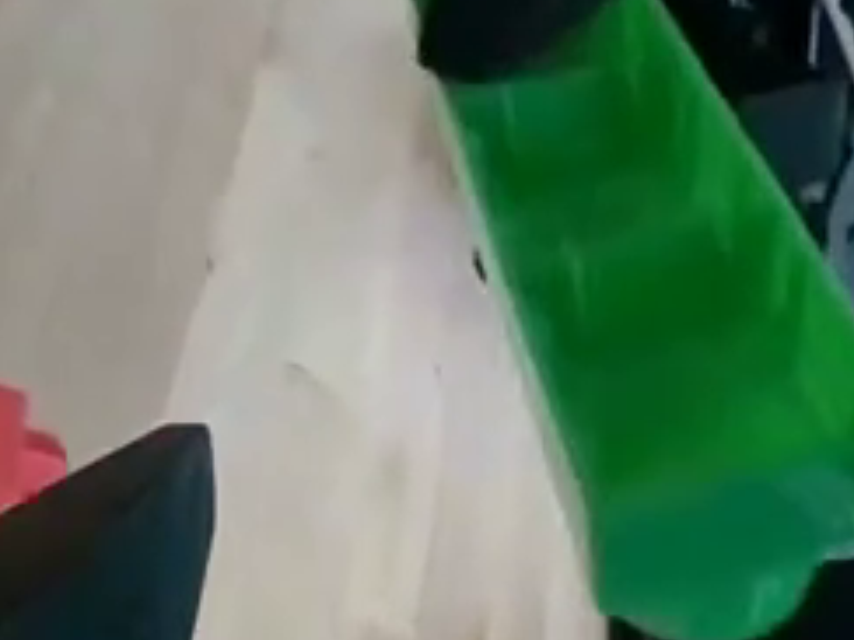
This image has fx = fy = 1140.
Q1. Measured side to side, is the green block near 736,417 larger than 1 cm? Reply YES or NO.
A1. YES

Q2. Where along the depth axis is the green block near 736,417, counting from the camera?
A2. 10.5 cm

